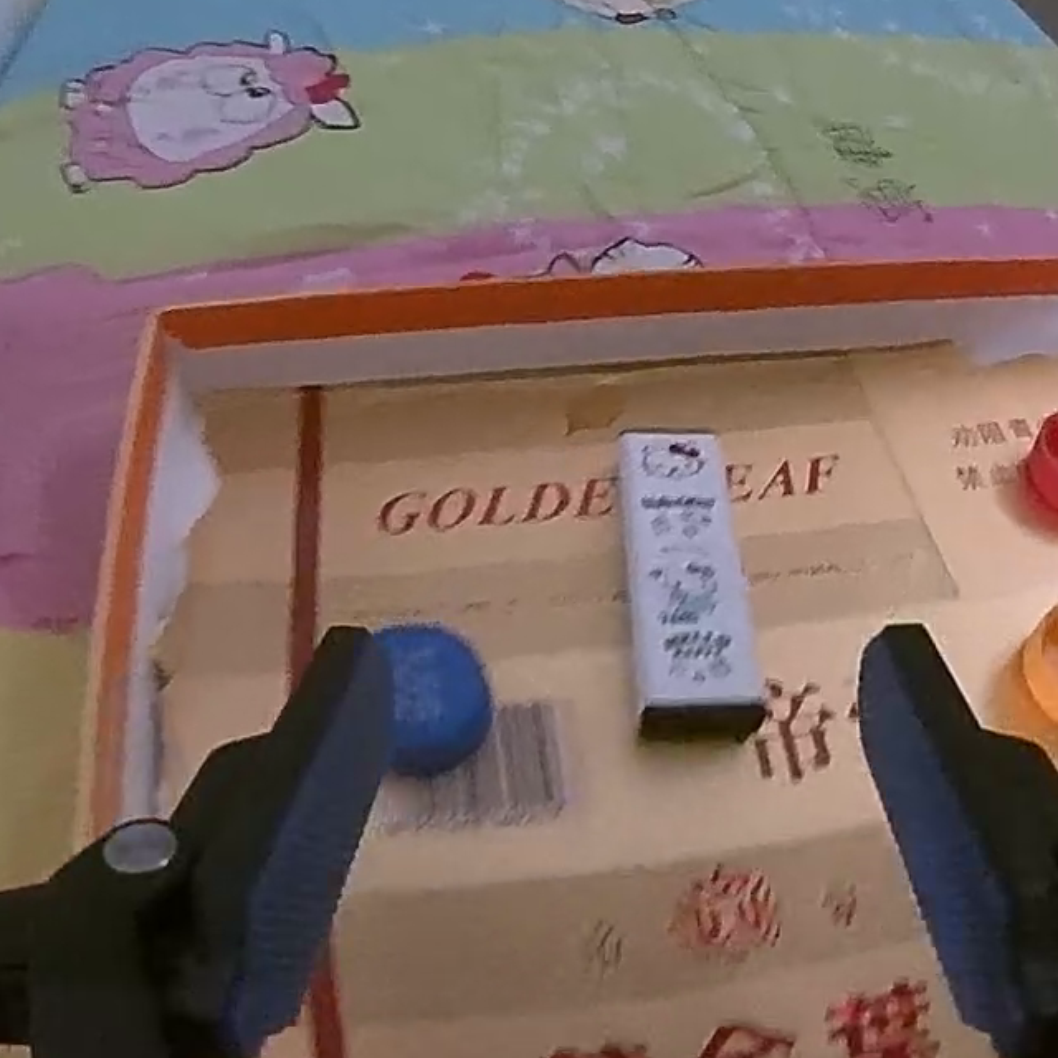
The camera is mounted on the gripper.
Can I get the width of the slim white printed carton at (683, 586) in inches?
roughly 1.0 in
If you measured straight from the slim white printed carton at (683, 586) to the shallow orange-rimmed cardboard tray at (647, 293) with a ruler, what would you get in inches?
roughly 3.2 in
Who's farther from the camera here, the shallow orange-rimmed cardboard tray at (647, 293) or the slim white printed carton at (683, 586)?
the shallow orange-rimmed cardboard tray
